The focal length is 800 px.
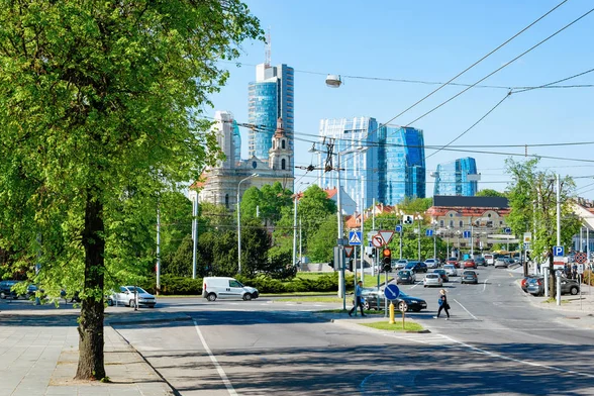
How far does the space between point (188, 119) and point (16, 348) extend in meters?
10.7

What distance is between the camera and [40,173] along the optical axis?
13.9 metres

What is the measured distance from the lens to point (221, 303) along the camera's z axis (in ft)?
178

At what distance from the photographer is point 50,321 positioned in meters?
36.2

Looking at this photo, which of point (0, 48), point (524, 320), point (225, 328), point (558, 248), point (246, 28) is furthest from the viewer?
point (558, 248)

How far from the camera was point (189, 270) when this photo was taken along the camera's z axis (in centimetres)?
7254

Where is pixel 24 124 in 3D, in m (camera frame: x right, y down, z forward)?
(-4.76, -1.28, 13.95)

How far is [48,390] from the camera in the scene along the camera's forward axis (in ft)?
47.6

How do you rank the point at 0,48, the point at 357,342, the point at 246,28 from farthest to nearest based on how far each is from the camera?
the point at 357,342
the point at 246,28
the point at 0,48

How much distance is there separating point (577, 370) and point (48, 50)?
13.3m

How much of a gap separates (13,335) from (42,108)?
16829mm

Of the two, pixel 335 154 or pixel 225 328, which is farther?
pixel 335 154

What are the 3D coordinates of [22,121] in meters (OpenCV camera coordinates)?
(-4.79, -1.33, 13.94)

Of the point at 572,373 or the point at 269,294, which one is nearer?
the point at 572,373

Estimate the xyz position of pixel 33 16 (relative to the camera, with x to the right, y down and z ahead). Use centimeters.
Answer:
(-428, -295, 1299)

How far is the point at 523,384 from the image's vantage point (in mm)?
15879

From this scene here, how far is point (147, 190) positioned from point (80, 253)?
1855 mm

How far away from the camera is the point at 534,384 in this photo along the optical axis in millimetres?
15848

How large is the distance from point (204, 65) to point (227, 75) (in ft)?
1.78

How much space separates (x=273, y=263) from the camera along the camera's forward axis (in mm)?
72120

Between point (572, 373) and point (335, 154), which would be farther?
point (335, 154)

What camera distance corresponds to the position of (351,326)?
107 feet

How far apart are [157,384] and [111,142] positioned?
4.91 m
